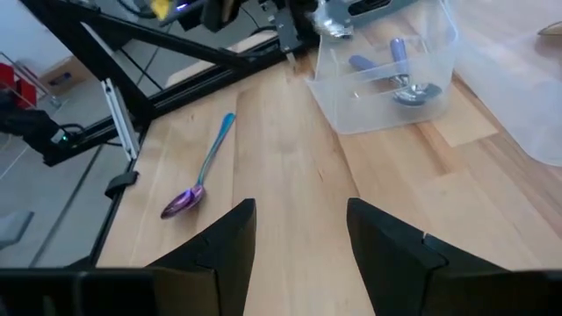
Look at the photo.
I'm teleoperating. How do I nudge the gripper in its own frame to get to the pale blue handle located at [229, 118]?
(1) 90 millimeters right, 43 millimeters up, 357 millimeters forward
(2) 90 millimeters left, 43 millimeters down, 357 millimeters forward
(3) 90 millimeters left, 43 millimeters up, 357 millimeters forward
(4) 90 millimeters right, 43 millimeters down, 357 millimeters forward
(2) 90 millimeters left, 43 millimeters down, 357 millimeters forward
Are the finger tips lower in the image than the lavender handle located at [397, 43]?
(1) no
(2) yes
(2) yes
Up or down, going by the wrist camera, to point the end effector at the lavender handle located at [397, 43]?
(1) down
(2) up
(2) up
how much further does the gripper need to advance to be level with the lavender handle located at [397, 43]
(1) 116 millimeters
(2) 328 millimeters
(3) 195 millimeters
(2) 328 millimeters
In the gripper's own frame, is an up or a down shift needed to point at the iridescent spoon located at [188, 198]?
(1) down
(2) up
(1) down
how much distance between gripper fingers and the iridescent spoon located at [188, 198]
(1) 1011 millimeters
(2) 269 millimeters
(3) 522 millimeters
(2) 269 millimeters
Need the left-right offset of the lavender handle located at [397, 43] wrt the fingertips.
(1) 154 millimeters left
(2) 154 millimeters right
(2) 154 millimeters right
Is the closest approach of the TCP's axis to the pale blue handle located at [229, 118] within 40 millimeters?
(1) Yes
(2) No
(2) No
